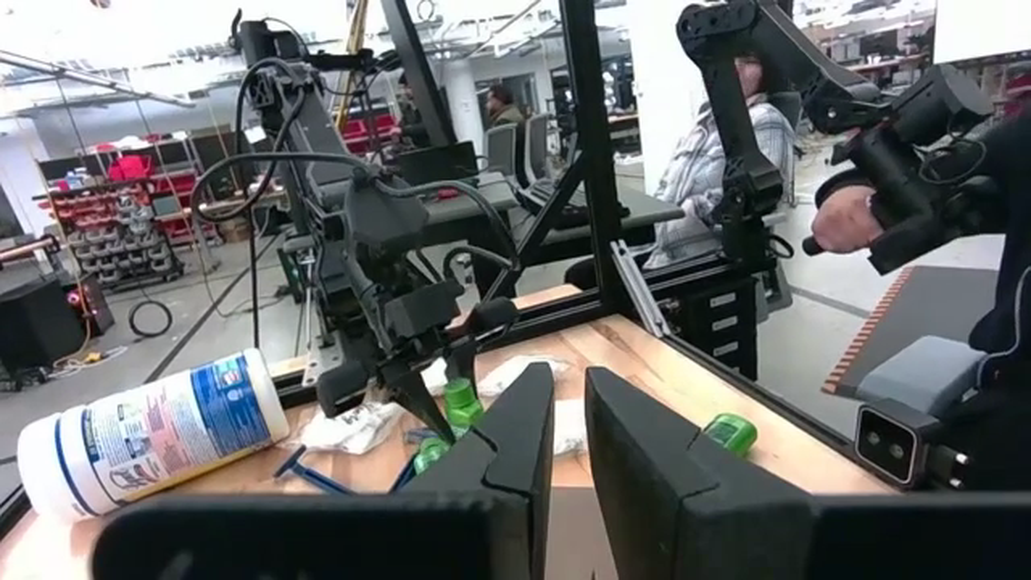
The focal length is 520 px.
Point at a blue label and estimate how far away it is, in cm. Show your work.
Pixel: (223, 392)
Opposite edges: (215, 363), (243, 449)
Apparent size = √((243 - 215)² + (449 - 363)²) = 90 px
Actual size ≈ 9.3 cm
Depth = focal length × actual size / apparent size = 520 × 9.3 / 90 = 53.7 cm
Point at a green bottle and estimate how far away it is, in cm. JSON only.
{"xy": [463, 408], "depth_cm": 43.1}
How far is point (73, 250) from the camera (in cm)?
435.7
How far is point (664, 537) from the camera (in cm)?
6.3
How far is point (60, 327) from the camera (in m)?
3.493
